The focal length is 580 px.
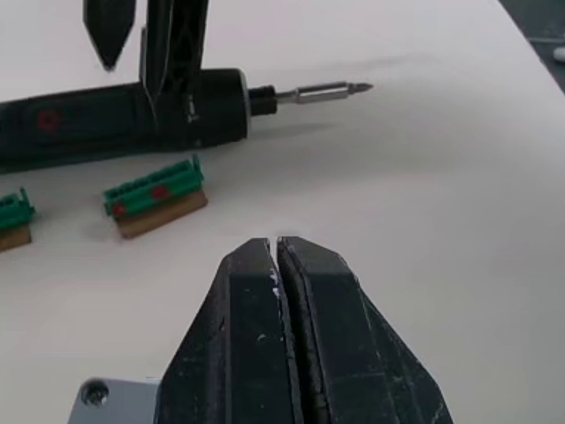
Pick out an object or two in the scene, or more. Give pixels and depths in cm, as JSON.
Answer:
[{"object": "electric screwdriver", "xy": [83, 124], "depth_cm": 28.3}]

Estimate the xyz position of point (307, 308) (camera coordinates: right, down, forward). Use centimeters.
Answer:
(0.3, 1.2, 7.2)

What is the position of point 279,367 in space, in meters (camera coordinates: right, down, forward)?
(0.000, 0.017, 0.063)

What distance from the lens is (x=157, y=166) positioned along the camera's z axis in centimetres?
29.9

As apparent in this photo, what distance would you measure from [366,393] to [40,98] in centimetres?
26.9

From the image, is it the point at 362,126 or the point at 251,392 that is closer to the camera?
the point at 251,392

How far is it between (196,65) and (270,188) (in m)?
0.069

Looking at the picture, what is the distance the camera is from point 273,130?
318 millimetres

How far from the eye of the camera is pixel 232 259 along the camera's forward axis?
81 millimetres

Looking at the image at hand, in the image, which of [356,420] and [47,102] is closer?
[356,420]

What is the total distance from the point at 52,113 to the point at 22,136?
1.9cm

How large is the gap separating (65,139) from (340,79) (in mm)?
165

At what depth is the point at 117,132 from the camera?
11.29 inches

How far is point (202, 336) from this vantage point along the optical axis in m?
0.068

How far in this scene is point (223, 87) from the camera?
29.2 cm

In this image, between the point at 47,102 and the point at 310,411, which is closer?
the point at 310,411

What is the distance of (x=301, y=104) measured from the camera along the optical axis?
0.328 metres

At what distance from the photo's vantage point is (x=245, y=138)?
0.309 meters
